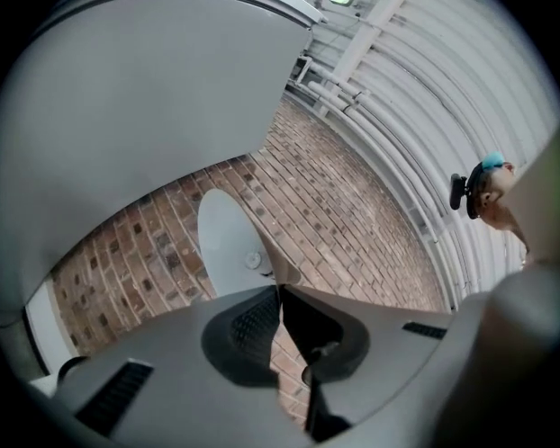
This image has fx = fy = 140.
Say the depth of pixel (164, 172). [mm] Leave out the unit. 309
Find the difference in distance from the camera, pixel (368, 186) versus pixel (363, 287). [mm] Leave out the unit. 376
What depth would a depth sensor at the camera report for pixel (199, 120) (mm)? Leave out the unit. 262
Estimate how far pixel (363, 287) lies from pixel (199, 120) in the physical scene. [mm] Leave out the unit. 866
Tell which is farther away: pixel (184, 196) or pixel (233, 99). pixel (184, 196)
Range to pixel (179, 155) (mm)? Leave out the unit. 305
Distance of pixel (179, 155) relative to pixel (233, 99) (mm)? Leave out the unit. 213
